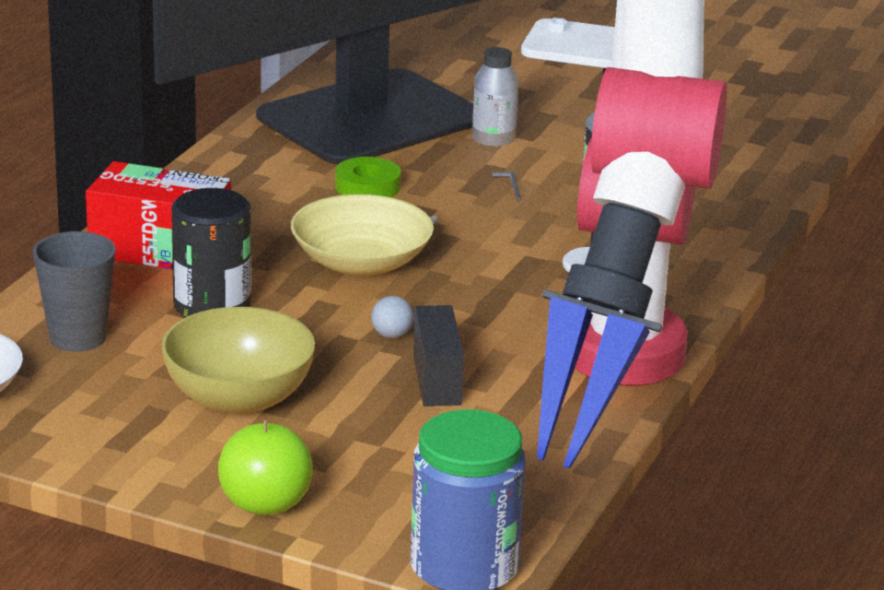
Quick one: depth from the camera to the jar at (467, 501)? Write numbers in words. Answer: One hundred eighty-two centimetres
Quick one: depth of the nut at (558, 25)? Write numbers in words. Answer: Two hundred twenty-six centimetres
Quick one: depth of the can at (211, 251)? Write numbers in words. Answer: Two hundred nineteen centimetres
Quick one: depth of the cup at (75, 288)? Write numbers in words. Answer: Two hundred fourteen centimetres
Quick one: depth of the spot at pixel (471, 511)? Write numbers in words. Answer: One hundred eighty-two centimetres
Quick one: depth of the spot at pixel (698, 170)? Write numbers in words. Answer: One hundred eighty-four centimetres
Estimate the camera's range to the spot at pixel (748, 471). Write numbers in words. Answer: Three hundred fifty centimetres
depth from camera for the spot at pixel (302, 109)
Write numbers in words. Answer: Two hundred sixty-five centimetres
